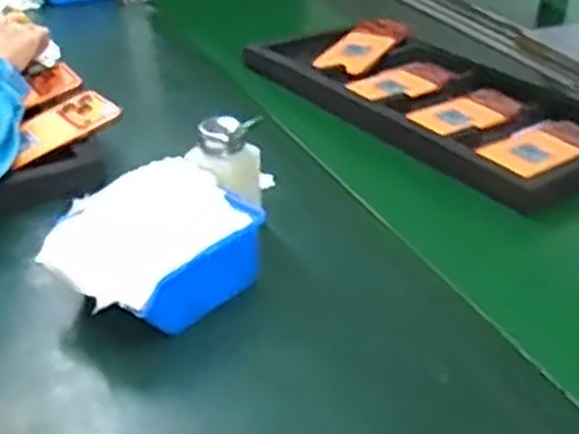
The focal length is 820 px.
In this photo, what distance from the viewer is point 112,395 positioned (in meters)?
0.592

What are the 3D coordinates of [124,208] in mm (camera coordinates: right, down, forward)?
(-129, -7, 648)

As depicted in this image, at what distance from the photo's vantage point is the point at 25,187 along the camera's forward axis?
80.9cm

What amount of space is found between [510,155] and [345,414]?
0.416 m

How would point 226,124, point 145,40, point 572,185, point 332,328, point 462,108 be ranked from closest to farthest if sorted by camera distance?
point 332,328 < point 226,124 < point 572,185 < point 462,108 < point 145,40

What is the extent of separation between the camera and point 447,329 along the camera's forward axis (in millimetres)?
632

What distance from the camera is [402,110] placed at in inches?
37.46

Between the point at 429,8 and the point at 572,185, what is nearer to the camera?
the point at 572,185

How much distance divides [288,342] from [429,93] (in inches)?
19.20

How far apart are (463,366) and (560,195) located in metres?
0.274

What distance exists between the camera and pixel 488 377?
1.936 feet

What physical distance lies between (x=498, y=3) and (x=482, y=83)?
4.798 ft

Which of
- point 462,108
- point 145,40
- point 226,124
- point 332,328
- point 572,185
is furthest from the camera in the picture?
point 145,40

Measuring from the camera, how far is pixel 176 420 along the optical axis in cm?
57.5

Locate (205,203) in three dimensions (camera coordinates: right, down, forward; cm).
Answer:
(-6.6, -1.0, 65.4)

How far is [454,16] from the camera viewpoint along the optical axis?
1.337 meters

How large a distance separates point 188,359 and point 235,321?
5.0 cm

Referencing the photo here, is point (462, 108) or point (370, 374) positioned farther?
point (462, 108)

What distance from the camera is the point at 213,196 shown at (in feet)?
2.209

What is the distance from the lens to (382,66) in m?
1.090

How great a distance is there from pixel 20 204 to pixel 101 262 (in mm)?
212

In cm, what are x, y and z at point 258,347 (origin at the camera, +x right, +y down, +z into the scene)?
(-2.3, 9.9, 63.0)

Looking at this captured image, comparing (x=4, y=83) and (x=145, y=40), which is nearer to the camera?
(x=4, y=83)
